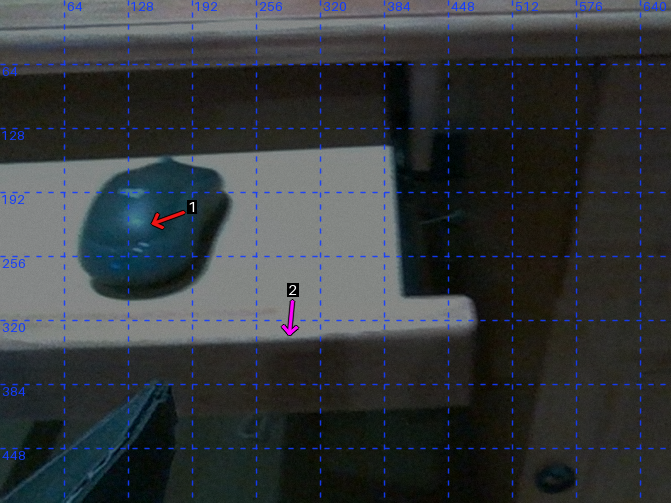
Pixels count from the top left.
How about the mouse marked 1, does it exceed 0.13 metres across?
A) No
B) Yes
A) No
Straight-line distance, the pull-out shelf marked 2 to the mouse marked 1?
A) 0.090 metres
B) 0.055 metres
A) 0.090 metres
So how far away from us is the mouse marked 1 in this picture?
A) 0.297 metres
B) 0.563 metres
A) 0.297 metres
